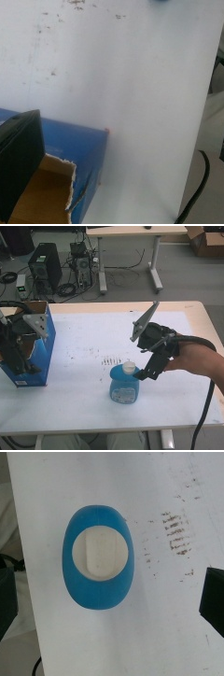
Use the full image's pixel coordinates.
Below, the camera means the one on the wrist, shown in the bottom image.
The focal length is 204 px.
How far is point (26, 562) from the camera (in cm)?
31.0
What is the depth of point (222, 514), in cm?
31.9
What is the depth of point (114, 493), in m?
0.325
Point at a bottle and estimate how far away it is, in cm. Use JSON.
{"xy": [99, 557], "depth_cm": 10.9}
